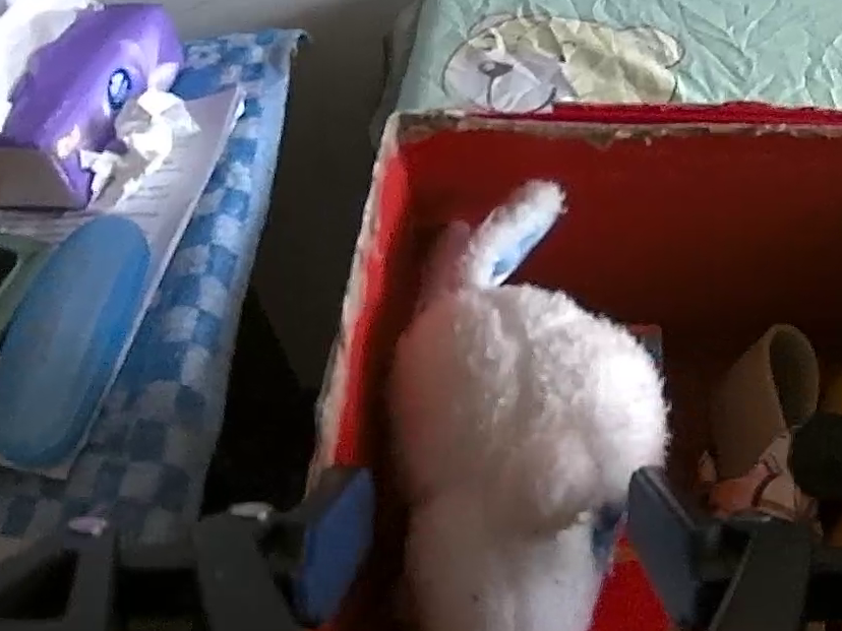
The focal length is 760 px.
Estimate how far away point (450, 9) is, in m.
0.511
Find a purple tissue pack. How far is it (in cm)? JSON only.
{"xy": [100, 79], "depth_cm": 41.2}
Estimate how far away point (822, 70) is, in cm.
45.4
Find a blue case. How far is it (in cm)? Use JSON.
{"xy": [69, 333], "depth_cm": 32.2}
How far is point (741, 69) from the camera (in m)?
0.454
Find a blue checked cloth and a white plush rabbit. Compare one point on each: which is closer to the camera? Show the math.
Blue checked cloth: pixel (161, 435), depth ≈ 32.2 cm
White plush rabbit: pixel (537, 435), depth ≈ 16.3 cm
Depths: 16.3 < 32.2
Closer: white plush rabbit
